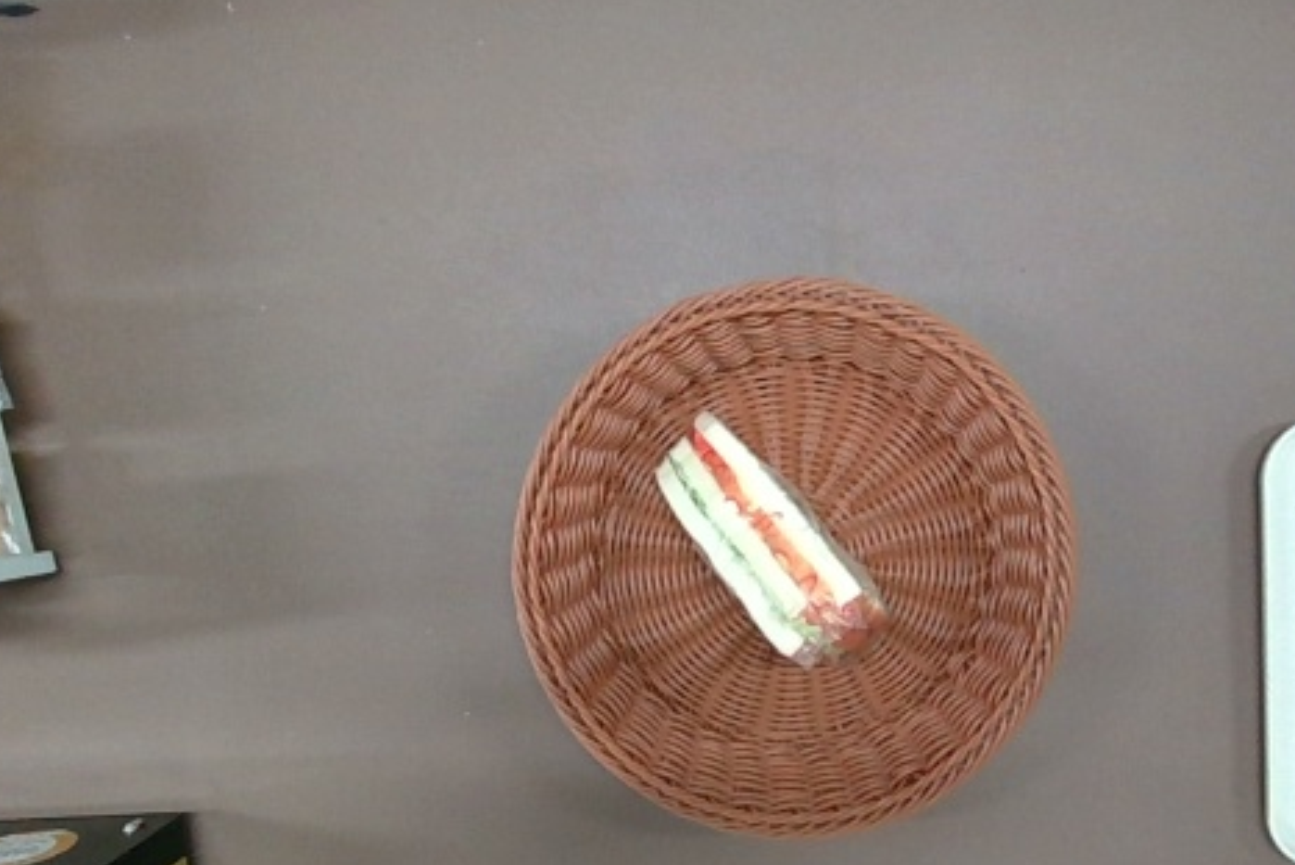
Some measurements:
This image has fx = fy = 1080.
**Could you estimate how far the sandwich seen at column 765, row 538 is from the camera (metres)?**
About 0.514 metres.

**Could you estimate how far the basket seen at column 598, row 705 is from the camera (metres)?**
About 0.589 metres.

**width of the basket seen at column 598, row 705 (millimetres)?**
About 294 millimetres.

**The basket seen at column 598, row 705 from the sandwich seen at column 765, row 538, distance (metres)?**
About 0.147 metres.

